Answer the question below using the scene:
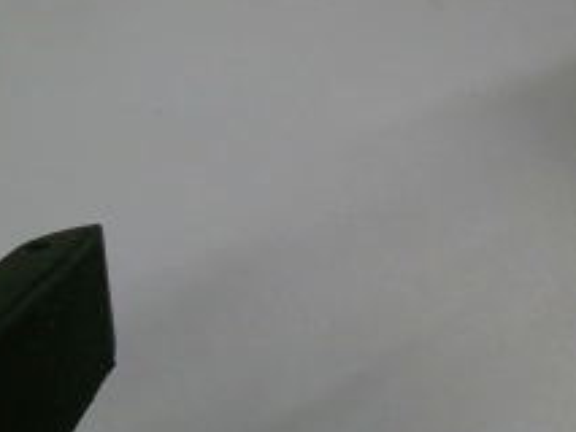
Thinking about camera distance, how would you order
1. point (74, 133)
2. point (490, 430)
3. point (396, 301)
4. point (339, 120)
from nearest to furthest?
1. point (490, 430)
2. point (396, 301)
3. point (74, 133)
4. point (339, 120)

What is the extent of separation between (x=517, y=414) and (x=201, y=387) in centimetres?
10.6

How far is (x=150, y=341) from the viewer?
188mm

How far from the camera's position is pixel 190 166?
0.742 ft

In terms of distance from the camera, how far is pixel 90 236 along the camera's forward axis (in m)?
0.095

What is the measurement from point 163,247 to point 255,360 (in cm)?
5.2

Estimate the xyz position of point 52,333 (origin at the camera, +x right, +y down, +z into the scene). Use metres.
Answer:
(-0.033, 0.016, 0.083)

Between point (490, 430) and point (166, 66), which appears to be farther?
point (166, 66)

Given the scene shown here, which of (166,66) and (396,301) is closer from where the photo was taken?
(396,301)

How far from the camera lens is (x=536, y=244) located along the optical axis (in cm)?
22.8

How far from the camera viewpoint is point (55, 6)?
10.28 inches

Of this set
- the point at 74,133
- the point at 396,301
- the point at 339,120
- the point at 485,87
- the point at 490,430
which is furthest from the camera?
the point at 485,87

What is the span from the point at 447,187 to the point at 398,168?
0.021 meters

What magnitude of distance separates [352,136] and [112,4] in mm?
121

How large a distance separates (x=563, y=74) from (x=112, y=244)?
225 mm

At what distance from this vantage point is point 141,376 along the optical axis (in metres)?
0.182

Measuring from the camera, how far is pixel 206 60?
0.256 m

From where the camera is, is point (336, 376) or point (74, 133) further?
point (74, 133)

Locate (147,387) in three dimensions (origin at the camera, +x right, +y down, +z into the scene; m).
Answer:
(-0.043, 0.053, 0.181)

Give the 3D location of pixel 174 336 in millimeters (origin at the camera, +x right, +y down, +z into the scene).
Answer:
(-36, 39, 190)

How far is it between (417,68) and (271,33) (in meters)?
0.068

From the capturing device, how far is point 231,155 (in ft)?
0.759

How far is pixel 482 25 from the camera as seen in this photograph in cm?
29.4
